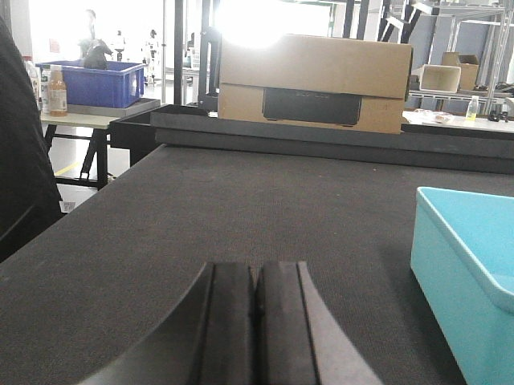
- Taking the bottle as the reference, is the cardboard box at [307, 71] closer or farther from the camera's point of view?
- Closer.
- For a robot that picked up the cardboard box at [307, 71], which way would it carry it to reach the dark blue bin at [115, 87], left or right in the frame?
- Left.
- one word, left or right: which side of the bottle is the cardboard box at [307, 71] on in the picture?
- Right.
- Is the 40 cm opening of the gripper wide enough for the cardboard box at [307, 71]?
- Yes.
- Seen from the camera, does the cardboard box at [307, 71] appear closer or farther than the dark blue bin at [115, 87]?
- Closer.
